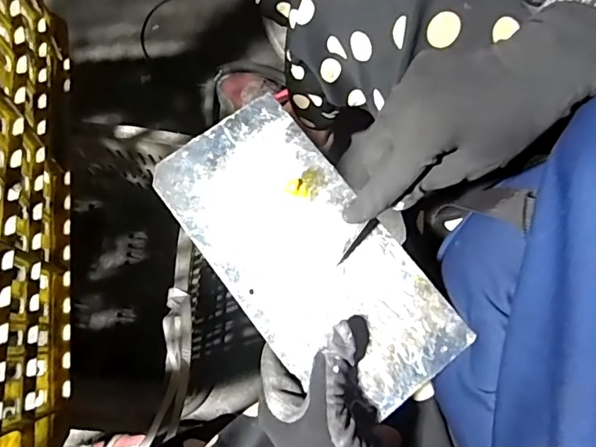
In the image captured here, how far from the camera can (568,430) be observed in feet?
0.719

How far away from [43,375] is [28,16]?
345 millimetres

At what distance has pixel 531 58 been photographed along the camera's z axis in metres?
0.287

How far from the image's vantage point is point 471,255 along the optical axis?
1.206 feet

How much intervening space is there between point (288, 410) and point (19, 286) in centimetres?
24.6

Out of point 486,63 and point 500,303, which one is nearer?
point 486,63

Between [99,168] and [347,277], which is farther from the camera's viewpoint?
[99,168]

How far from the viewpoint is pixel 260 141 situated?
373 millimetres

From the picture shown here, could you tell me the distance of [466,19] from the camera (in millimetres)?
416

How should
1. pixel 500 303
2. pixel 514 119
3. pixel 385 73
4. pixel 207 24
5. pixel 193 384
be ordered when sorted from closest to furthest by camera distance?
1. pixel 514 119
2. pixel 500 303
3. pixel 385 73
4. pixel 193 384
5. pixel 207 24

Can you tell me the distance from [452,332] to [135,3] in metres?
0.821

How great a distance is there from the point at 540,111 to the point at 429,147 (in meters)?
0.063

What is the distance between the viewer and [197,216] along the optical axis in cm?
34.9

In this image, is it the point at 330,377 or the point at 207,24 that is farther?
the point at 207,24

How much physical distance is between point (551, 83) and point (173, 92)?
2.275 ft

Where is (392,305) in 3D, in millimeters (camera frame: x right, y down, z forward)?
(65, 58, 350)

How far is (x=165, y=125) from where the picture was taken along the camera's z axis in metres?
0.843

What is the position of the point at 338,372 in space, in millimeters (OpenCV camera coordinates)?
(25, 95, 312)

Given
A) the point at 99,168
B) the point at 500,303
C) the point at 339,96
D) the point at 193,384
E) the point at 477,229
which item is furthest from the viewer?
the point at 193,384

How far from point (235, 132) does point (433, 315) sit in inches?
7.80

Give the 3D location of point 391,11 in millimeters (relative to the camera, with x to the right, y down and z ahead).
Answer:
(78, -180, 425)

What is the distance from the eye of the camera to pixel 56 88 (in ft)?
1.690

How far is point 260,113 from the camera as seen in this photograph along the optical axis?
381mm
